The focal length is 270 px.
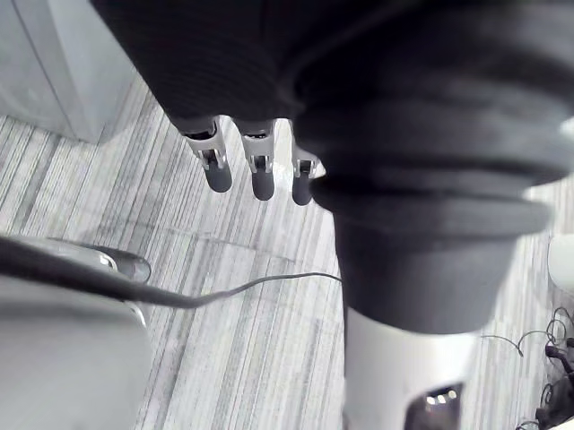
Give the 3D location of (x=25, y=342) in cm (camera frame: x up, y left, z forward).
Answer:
(-6.9, 15.7, 15.6)

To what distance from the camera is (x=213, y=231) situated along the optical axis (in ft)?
2.04

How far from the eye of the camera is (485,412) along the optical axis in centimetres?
108.5

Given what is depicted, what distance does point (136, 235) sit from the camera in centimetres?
55.4

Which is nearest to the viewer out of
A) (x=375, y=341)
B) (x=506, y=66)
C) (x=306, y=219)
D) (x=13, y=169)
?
(x=506, y=66)

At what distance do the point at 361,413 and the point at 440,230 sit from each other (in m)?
0.07

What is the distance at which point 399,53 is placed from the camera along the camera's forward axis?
1.71 inches

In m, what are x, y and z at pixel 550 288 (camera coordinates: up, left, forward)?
(-0.290, -1.153, 1.214)

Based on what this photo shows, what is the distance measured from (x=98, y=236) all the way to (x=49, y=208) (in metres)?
0.09

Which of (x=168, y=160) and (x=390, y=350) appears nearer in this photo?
(x=390, y=350)

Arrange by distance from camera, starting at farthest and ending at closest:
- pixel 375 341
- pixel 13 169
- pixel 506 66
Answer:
pixel 13 169 > pixel 375 341 > pixel 506 66

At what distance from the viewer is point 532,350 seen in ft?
3.90

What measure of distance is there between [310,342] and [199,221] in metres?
0.43

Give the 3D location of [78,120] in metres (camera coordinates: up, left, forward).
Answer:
(0.189, 0.391, 0.490)

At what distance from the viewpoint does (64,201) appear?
0.51m

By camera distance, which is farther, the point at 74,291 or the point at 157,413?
the point at 157,413

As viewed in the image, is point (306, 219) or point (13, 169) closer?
point (13, 169)

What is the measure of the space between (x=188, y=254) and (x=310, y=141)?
58.8cm

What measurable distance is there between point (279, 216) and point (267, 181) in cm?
51.7

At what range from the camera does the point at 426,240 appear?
5.3cm

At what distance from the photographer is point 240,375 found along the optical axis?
0.63 meters

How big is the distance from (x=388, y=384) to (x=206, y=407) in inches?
25.95

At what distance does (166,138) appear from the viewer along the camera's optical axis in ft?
1.94
